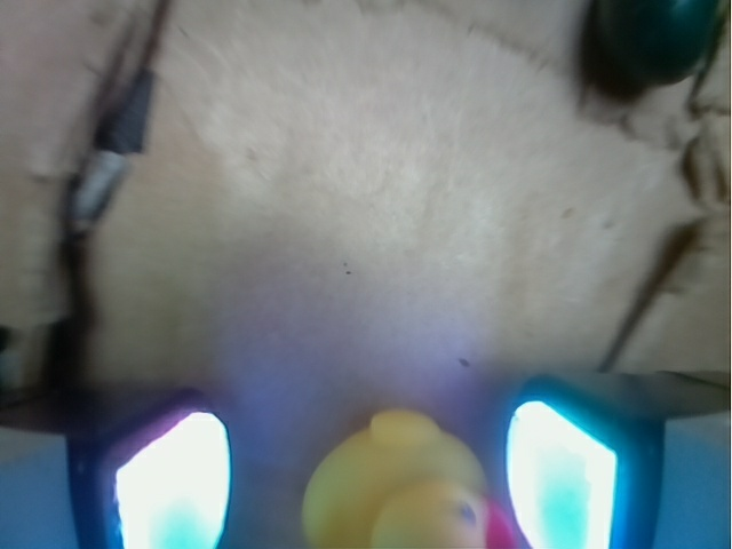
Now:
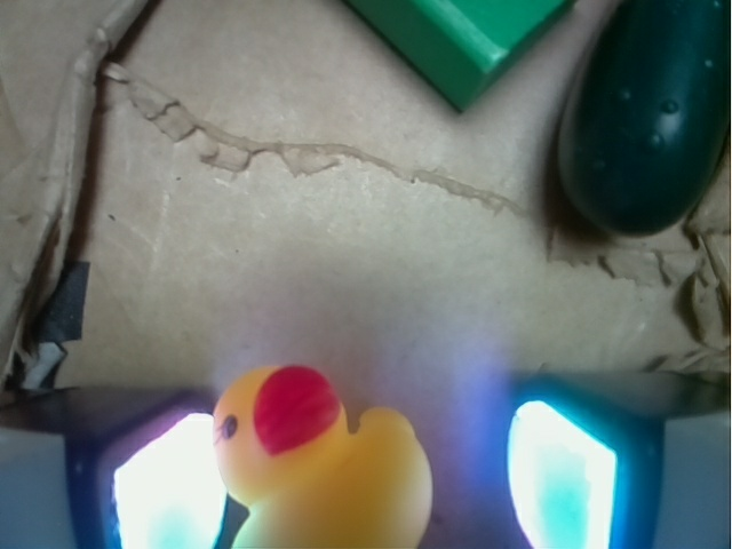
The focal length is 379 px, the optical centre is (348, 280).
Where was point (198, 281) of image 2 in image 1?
[267, 100]
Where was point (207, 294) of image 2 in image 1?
[275, 112]
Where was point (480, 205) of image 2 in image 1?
[527, 59]
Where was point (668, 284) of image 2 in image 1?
[674, 147]
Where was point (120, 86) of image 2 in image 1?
out of view
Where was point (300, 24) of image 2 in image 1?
out of view
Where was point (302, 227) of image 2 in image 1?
[369, 57]
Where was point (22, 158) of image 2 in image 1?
out of view
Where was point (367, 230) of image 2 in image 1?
[428, 67]
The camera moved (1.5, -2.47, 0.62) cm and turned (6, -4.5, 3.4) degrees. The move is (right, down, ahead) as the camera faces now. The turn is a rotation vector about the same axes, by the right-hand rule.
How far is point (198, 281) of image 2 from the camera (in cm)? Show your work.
Same point in image 1: (267, 100)
Lens distortion: small
Without the rotation = (267, 100) rotated by (-6, 4.5, -3.4) degrees = (292, 153)
Shift in y = 153 - 281 = -128 px
Pixels from centre = 153 - 280 = -127 px
Depth = (focal length · move down - pixels from centre · move ahead) / shift = (379 · (-2.47) - (-127) · 0.62) / (-128) = (-936.13 - (-78.74)) / (-128) = -857.39 / (-128) = 6.7 cm
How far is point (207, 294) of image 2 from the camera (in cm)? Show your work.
Same point in image 1: (275, 112)
Lens distortion: small
Without the rotation = (275, 112) rotated by (-6, 4.5, -3.4) degrees = (300, 163)
Shift in y = 163 - 294 = -131 px
Pixels from centre = 163 - 280 = -117 px
Depth = (focal length · move down - pixels from centre · move ahead) / shift = (379 · (-2.47) - (-117) · 0.62) / (-131) = (-936.13 - (-72.54)) / (-131) = -863.59 / (-131) = 6.6 cm
